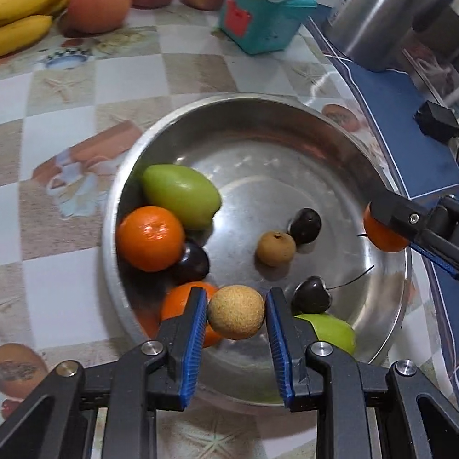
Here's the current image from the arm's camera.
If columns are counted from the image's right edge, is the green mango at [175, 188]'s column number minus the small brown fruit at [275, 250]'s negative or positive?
positive
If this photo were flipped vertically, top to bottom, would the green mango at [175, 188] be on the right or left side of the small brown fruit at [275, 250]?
left
